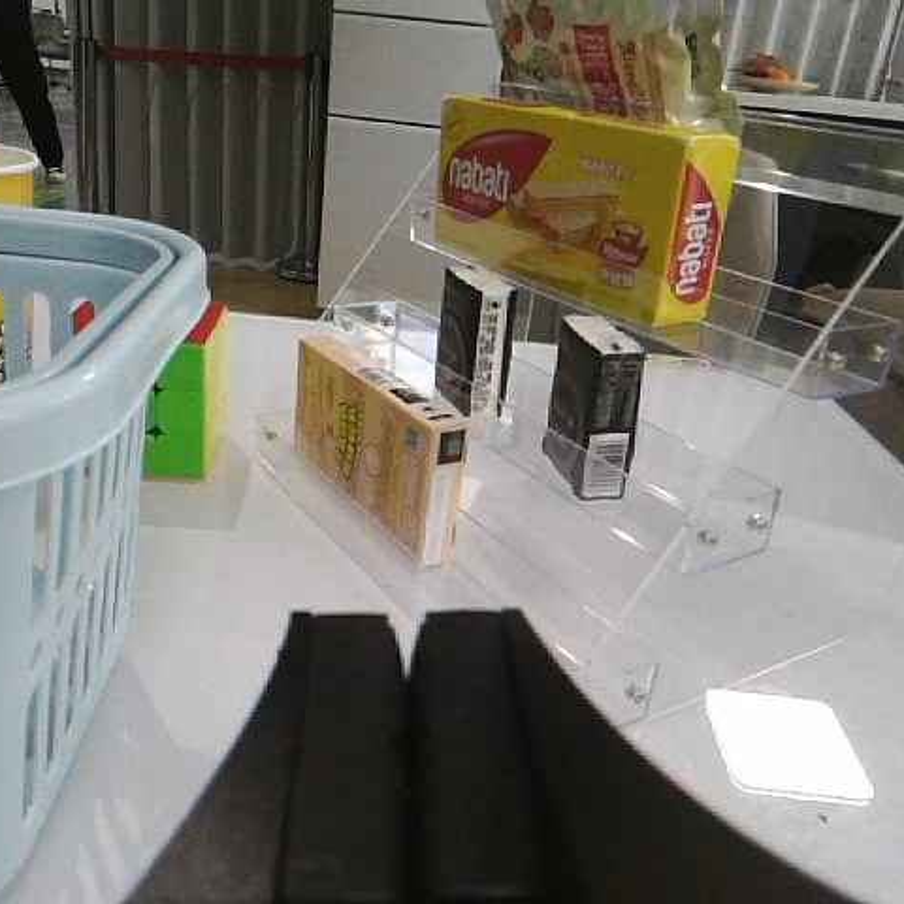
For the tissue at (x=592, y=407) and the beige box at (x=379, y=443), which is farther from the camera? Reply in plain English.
Of the pair the tissue at (x=592, y=407) and the beige box at (x=379, y=443), the one farther out is the beige box.
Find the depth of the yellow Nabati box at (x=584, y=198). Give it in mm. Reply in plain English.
The yellow Nabati box at (x=584, y=198) appears at a camera distance of 479 mm.
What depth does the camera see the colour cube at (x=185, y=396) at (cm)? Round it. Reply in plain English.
The z-distance from the camera to the colour cube at (x=185, y=396) is 56 cm.
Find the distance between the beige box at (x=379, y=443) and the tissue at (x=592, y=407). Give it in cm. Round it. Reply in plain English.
The real-world distance between the beige box at (x=379, y=443) and the tissue at (x=592, y=407) is approximately 14 cm.
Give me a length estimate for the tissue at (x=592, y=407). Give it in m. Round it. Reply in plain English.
Measured end to end, the tissue at (x=592, y=407) is approximately 0.09 m.
